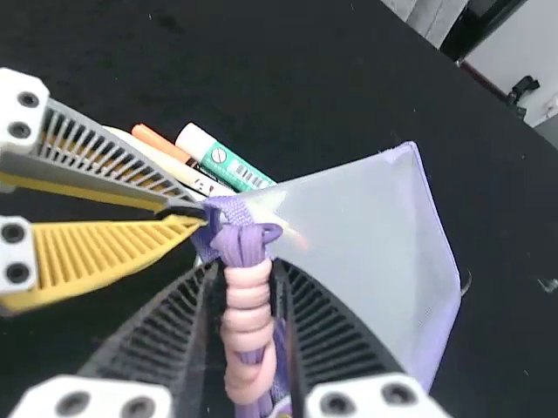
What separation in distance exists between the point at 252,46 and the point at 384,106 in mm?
123

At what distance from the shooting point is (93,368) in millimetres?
77

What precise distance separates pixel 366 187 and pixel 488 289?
0.123m

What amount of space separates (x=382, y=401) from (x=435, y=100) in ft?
1.135

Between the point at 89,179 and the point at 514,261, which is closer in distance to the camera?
the point at 89,179

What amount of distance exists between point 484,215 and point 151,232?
11.45 inches

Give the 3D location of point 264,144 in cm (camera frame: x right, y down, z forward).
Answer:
(-1.5, -4.8, 28.7)

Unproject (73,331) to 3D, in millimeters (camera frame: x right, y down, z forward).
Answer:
(-110, 63, 205)

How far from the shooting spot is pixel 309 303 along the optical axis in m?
0.104

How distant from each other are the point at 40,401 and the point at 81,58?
0.259 meters

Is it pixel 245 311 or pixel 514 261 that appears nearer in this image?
pixel 245 311

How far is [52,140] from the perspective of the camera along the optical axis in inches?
4.75

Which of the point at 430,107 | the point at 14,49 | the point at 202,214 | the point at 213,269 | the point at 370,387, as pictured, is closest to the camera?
the point at 370,387

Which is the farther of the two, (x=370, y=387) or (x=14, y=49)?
(x=14, y=49)

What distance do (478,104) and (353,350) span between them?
1.210 feet

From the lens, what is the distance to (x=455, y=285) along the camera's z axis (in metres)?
0.296

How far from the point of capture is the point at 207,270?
0.373ft

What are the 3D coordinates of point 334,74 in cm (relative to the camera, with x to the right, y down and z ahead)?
(4.1, -11.5, 33.4)

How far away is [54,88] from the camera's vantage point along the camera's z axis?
0.834 feet

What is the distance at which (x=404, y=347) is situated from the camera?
10.34 inches

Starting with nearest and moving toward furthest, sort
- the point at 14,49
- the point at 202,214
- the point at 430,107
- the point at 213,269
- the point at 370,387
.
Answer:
the point at 370,387 < the point at 213,269 < the point at 202,214 < the point at 14,49 < the point at 430,107

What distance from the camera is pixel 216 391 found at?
21.4 cm

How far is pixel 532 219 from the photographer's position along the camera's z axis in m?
0.349
